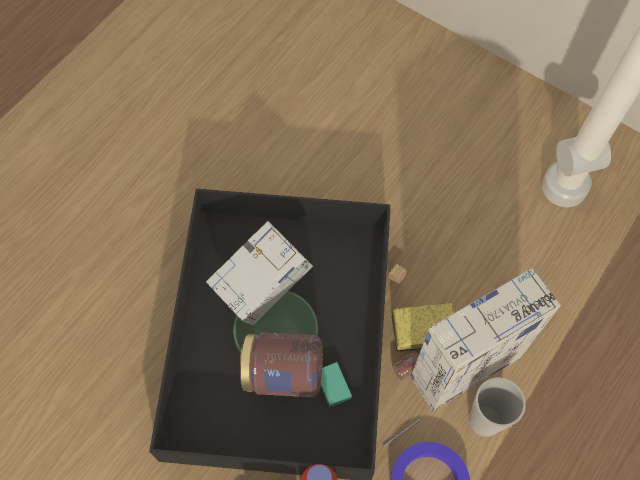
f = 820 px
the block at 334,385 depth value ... 117.8 centimetres.
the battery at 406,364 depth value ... 118.6 centimetres.
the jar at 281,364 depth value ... 108.5 centimetres.
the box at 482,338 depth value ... 99.5 centimetres.
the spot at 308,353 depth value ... 108.6 centimetres.
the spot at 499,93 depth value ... 142.1 centimetres.
